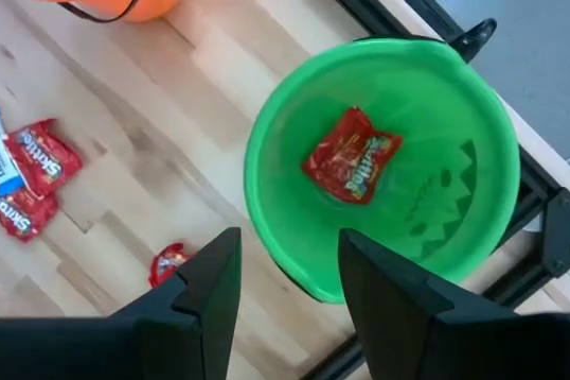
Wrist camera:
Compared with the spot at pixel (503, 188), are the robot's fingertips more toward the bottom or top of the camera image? The robot's fingertips are closer to the bottom edge than the spot at pixel (503, 188).
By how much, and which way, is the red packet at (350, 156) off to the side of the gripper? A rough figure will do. 3 inches to the right.
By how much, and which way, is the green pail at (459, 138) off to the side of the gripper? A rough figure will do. 5 inches to the right.
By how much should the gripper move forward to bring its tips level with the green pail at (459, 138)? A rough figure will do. Roughly 6 inches ahead of the tips.
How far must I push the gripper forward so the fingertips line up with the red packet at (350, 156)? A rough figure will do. 9 inches or so.
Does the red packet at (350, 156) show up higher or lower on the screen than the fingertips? The red packet at (350, 156) is higher in the camera image.
